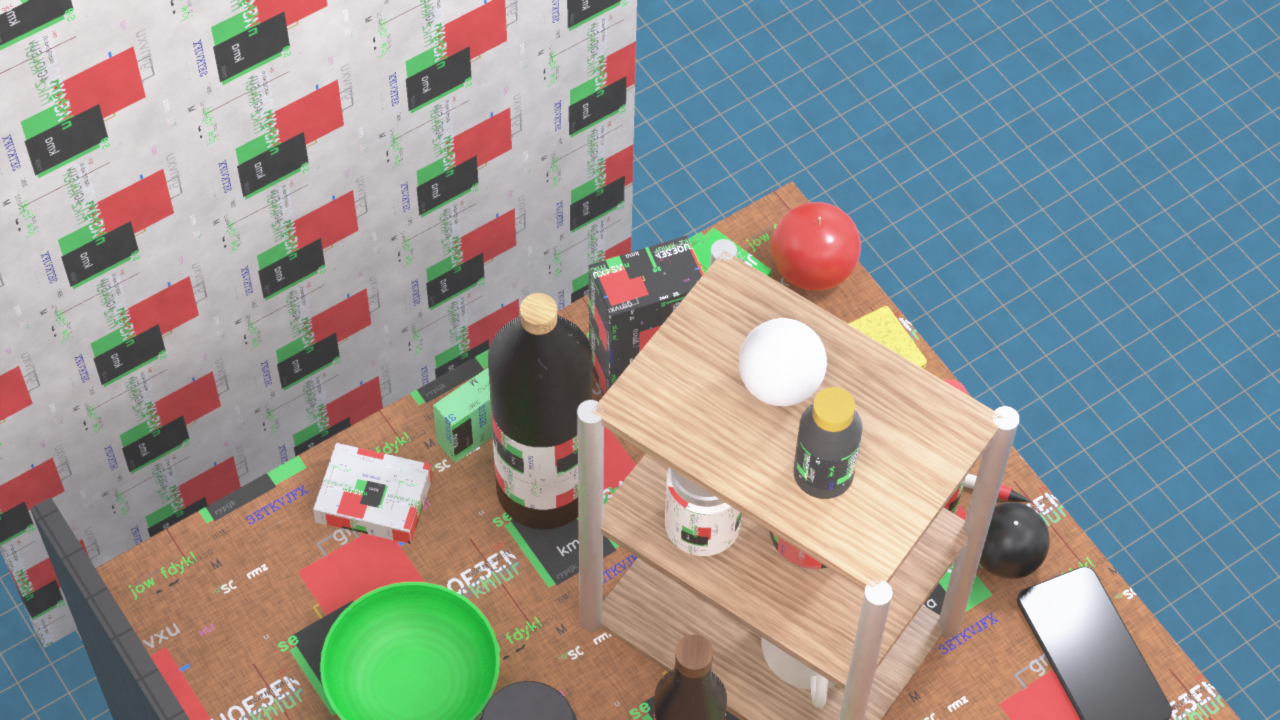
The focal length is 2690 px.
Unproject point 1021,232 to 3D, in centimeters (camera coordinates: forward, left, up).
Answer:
(340.0, -48.3, 16.1)

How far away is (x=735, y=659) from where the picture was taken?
235.7 centimetres

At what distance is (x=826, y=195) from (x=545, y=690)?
1.317 m

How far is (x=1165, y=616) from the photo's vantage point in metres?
3.133

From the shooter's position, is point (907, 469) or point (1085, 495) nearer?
point (907, 469)

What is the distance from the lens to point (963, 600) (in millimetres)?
2317

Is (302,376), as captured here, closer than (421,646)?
No

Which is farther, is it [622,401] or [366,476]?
[366,476]

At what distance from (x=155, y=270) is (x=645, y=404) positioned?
2.505 feet

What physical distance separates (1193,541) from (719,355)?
4.167ft

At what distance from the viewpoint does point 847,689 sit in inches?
83.69

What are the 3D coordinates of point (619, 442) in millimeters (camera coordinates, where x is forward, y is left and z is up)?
(2477, 19, -76)

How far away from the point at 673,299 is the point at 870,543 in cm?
43.0

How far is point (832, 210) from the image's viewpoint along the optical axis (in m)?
2.523

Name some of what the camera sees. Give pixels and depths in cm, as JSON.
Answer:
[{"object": "phone", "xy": [1092, 649], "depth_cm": 236.9}, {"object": "box", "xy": [373, 493], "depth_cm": 241.6}]

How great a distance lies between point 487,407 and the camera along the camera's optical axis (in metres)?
2.424

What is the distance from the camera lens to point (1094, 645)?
2.371m

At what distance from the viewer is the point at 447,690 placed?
2345 millimetres
